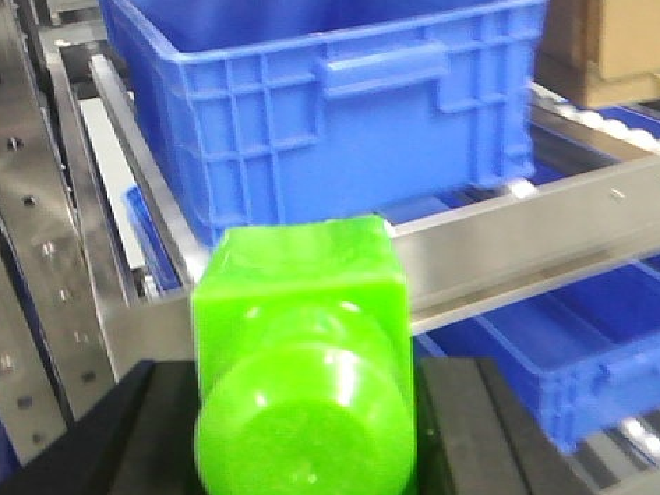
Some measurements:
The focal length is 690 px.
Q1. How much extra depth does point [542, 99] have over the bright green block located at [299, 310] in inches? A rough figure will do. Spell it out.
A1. twenty-nine inches

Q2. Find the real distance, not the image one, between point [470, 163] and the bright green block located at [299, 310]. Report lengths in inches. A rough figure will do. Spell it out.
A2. twenty-two inches

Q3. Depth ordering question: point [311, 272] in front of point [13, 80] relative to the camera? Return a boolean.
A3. true

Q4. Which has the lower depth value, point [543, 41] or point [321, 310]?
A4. point [321, 310]

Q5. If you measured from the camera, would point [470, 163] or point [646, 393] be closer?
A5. point [470, 163]

